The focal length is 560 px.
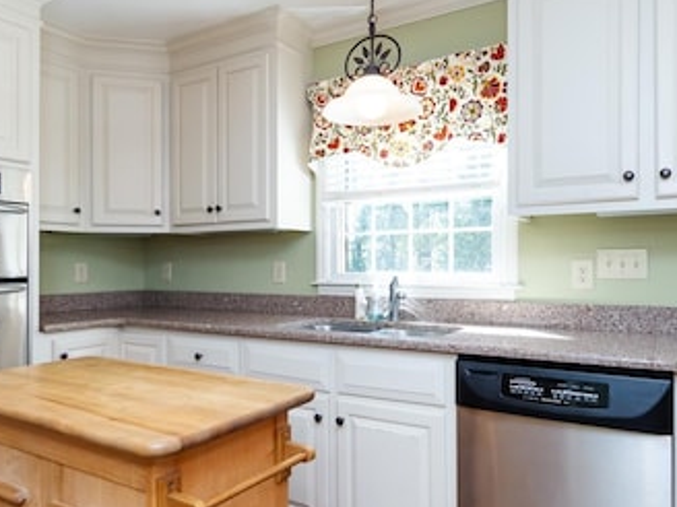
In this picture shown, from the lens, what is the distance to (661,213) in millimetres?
2084

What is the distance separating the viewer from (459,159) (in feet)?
8.71

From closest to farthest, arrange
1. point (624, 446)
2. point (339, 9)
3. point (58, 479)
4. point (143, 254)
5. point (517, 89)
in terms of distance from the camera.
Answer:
point (58, 479) < point (624, 446) < point (517, 89) < point (339, 9) < point (143, 254)

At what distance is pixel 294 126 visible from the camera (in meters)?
2.97

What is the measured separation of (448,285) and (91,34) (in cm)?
240

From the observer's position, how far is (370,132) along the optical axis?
2.79 meters

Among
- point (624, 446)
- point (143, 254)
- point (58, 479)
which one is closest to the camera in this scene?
point (58, 479)

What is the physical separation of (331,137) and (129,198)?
1.23m

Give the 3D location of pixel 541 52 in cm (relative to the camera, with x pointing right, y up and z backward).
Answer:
(77, 76, -213)

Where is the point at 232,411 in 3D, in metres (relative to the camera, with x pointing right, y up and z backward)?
(-0.23, -0.34, -1.19)

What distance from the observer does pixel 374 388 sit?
7.04 feet

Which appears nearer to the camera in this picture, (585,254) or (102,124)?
(585,254)

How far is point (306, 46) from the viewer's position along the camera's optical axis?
3044 millimetres

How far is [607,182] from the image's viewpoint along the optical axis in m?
2.00

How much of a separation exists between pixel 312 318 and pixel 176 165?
1.19 metres

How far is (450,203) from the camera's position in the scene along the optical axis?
2.70 meters

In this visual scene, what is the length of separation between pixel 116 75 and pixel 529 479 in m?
2.93

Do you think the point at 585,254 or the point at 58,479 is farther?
the point at 585,254

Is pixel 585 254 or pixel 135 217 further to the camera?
pixel 135 217

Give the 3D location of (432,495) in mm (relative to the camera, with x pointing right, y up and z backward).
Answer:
(343, -892, -2034)

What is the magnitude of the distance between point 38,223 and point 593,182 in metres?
2.41

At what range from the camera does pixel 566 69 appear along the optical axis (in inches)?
81.9

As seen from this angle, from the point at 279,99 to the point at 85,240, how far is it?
156 centimetres
